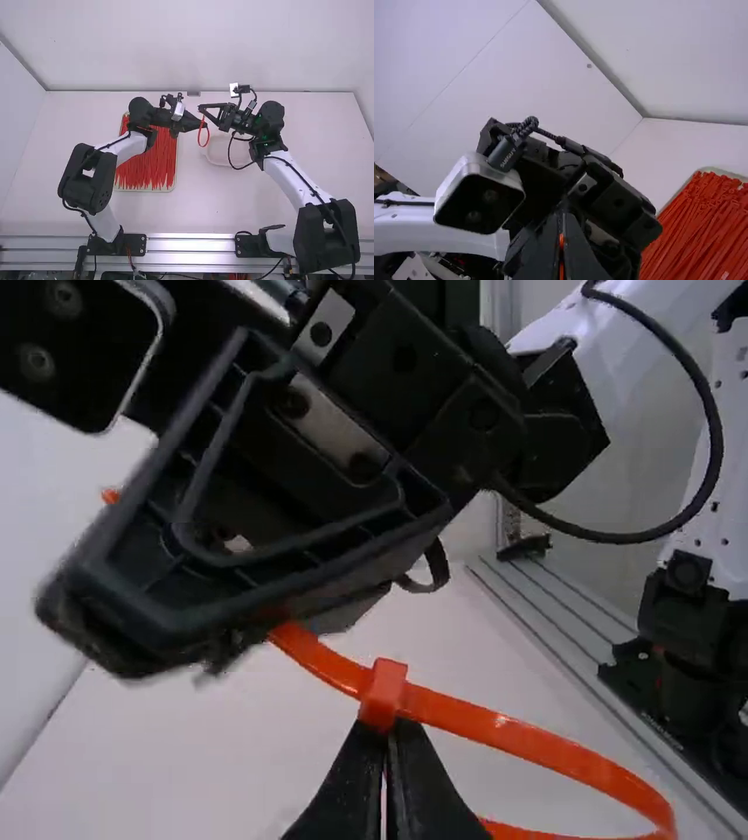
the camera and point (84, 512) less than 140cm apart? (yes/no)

yes

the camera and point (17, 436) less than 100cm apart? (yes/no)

yes

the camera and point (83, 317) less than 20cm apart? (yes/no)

yes

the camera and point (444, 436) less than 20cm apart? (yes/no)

yes

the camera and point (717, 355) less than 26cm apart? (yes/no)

no

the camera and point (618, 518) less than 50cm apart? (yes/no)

no

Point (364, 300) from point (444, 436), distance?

approximately 3.7cm

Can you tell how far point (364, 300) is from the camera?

approximately 10.8cm

